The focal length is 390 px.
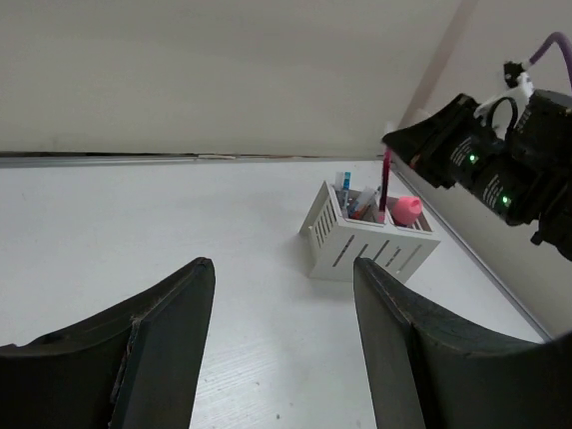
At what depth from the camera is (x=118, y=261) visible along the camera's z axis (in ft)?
1.819

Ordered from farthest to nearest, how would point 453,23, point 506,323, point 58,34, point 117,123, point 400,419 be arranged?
1. point 453,23
2. point 506,323
3. point 117,123
4. point 58,34
5. point 400,419

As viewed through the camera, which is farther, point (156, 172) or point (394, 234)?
point (156, 172)

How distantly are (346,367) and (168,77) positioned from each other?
54.5cm

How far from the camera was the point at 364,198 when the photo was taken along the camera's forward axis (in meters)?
0.649

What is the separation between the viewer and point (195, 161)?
2.562 ft

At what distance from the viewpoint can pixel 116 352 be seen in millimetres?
70

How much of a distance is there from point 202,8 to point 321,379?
1.909 feet

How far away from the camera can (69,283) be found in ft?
1.662

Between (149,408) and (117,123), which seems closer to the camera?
(149,408)

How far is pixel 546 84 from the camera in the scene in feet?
2.440

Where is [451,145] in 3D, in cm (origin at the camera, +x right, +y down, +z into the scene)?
(18.3, -7.6, 42.5)

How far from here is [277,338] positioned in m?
0.546

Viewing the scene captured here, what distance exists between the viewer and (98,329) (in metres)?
0.080

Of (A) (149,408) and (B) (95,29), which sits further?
(B) (95,29)

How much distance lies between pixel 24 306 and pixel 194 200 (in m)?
0.305

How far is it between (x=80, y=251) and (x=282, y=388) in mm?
332

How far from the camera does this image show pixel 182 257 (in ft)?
1.928

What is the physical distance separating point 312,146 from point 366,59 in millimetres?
227

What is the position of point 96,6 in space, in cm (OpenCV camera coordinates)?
(-26.4, -28.9, 55.3)

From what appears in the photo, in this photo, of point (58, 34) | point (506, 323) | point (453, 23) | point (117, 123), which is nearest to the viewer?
point (58, 34)

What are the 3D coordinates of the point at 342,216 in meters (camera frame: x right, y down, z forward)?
(0.086, 0.003, 0.589)

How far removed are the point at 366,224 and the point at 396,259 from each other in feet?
0.333
